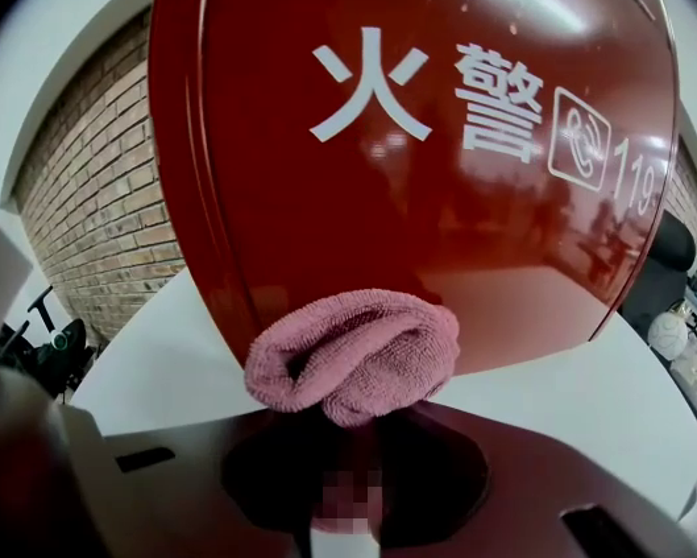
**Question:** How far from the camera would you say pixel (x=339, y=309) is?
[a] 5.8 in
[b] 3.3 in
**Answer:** [b]

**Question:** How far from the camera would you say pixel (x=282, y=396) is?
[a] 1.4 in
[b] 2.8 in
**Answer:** [b]

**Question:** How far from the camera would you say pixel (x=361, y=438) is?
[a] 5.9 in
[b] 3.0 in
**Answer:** [b]

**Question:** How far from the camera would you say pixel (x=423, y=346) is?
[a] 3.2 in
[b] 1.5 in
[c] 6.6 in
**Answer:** [a]

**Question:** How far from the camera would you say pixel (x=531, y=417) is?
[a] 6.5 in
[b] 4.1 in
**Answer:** [b]

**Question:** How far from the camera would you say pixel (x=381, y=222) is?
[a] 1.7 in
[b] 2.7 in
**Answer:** [b]

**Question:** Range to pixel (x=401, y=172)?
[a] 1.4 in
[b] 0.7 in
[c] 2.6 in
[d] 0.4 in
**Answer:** [c]

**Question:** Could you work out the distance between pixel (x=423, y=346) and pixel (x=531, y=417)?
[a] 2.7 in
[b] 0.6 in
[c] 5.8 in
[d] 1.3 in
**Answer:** [c]

